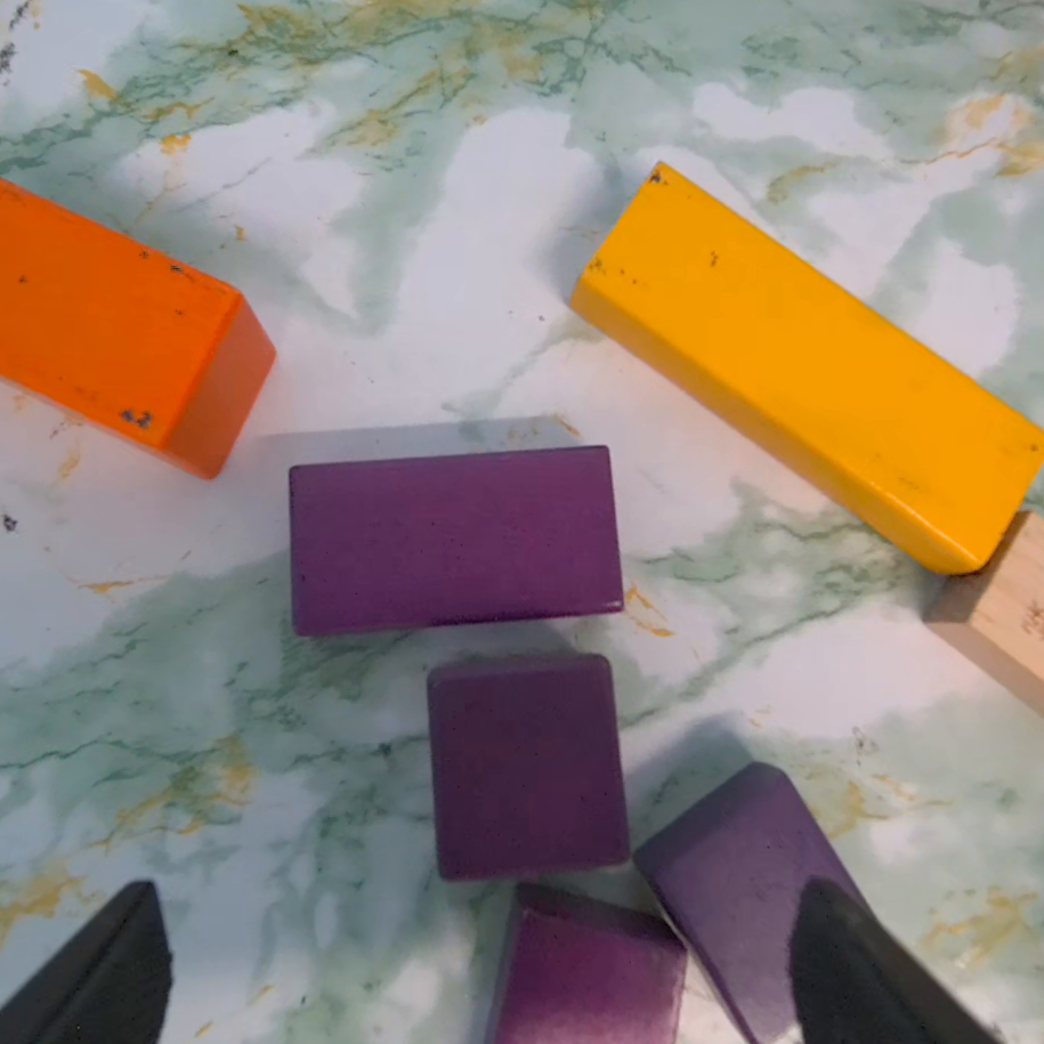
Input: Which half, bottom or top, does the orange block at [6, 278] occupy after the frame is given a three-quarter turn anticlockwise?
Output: Top
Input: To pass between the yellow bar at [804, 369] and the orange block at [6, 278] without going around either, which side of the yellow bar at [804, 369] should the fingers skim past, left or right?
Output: Left
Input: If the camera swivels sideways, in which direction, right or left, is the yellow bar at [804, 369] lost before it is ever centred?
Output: Left
